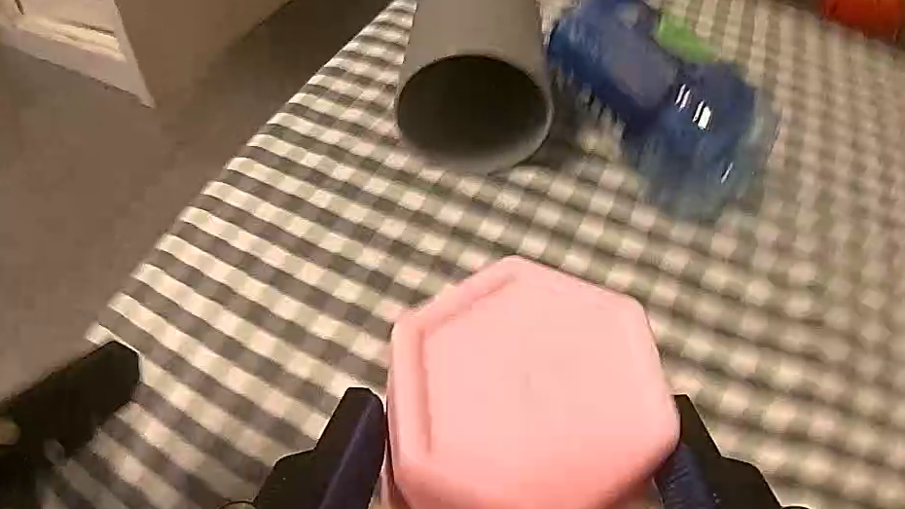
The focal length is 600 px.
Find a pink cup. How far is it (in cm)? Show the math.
Position in the image: (531, 409)
Opposite edges: (389, 421), (672, 447)
Span in pixels = √((672 − 389)² + (447 − 421)²) = 284 px
True span ≈ 4.9 cm
Distance = focal length × true span ÷ span in pixels = 600 × 4.9 ÷ 284 = 10.4 cm
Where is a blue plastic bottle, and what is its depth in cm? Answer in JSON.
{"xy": [694, 127], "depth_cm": 24.2}
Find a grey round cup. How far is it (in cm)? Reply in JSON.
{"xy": [472, 105], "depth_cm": 30.9}
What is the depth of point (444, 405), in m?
0.099
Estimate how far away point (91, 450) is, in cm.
19.0
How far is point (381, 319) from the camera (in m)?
0.239
